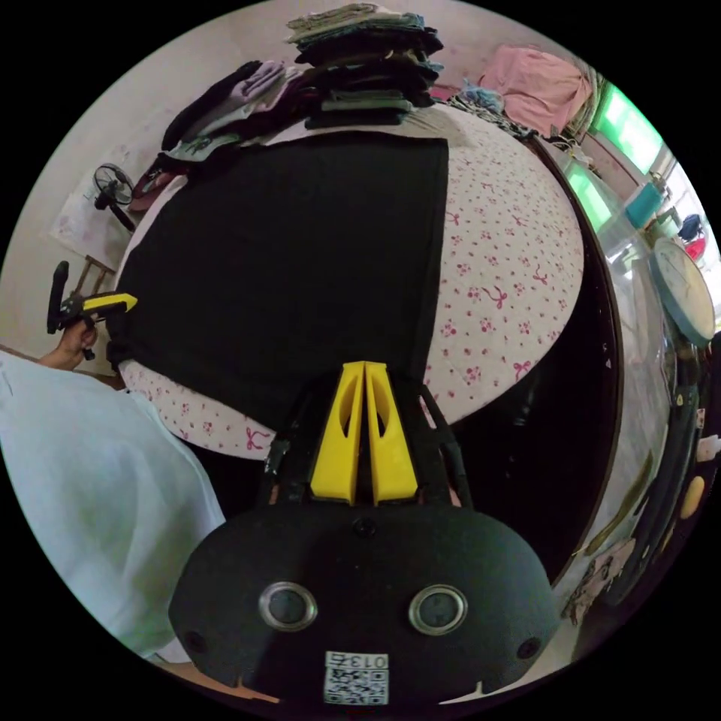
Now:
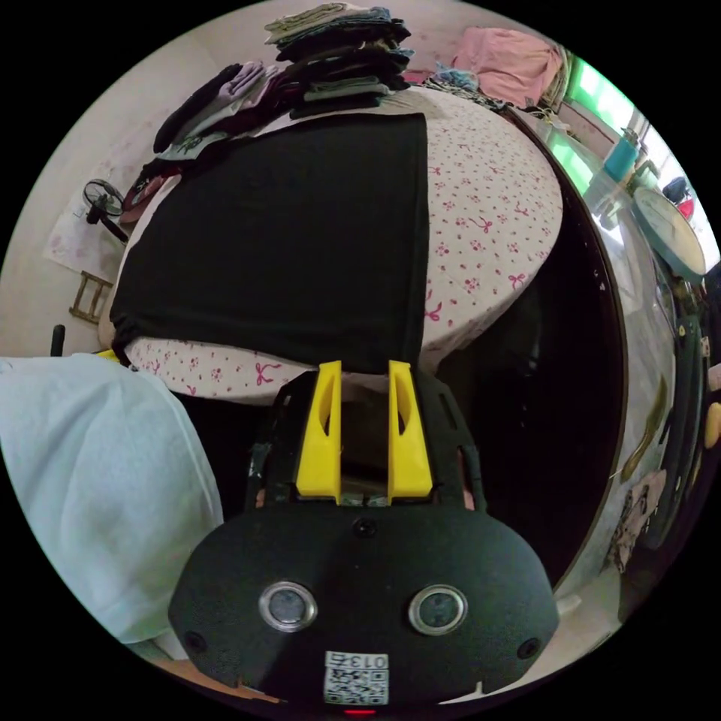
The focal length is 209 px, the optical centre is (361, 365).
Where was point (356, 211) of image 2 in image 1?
[361, 267]
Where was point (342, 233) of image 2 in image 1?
[343, 295]
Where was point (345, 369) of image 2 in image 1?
hidden
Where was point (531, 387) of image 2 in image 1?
[520, 435]
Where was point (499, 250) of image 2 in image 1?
[510, 330]
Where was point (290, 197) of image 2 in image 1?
[292, 234]
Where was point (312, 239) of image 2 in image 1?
[310, 297]
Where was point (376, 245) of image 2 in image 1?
[378, 316]
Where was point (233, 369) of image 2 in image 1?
[224, 426]
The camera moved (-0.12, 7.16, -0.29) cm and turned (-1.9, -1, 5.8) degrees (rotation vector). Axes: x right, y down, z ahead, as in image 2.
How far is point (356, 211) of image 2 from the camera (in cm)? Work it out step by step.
Match in image 1: (361, 267)
Lens distortion: too large to triangulate
Depth ~ 21.2 cm
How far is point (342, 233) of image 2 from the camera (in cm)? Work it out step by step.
Match in image 1: (343, 295)
Lens distortion: too large to triangulate
Depth ~ 20.9 cm
